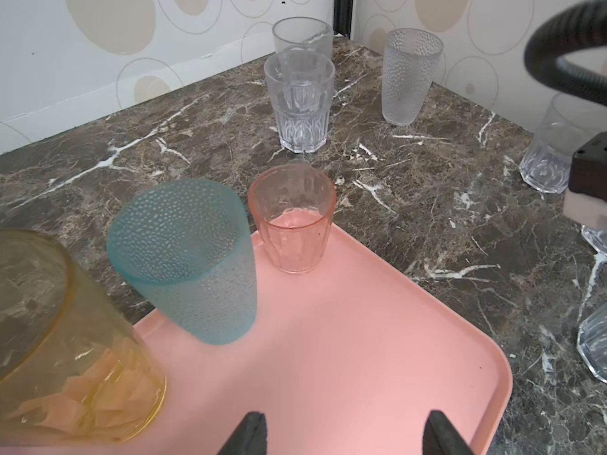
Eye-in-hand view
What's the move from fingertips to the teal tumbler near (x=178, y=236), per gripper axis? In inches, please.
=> Measured from the fingertips in the gripper frame, the teal tumbler near (x=178, y=236) lies 4.5 in to the left, 0.1 in up and 5.4 in forward.
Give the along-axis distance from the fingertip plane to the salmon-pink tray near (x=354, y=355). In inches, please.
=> The axial distance from the jaws to the salmon-pink tray near (x=354, y=355) is 5.5 in.
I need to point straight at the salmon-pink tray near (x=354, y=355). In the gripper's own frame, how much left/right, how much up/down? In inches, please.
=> The sideways and vertical offset from the gripper's axis to the salmon-pink tray near (x=354, y=355) is 0.5 in to the right and 4.1 in down.
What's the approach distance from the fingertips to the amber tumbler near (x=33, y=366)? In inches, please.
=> Depth-wise, along the approach, the amber tumbler near (x=33, y=366) lies in front of the fingers by 1.1 in.
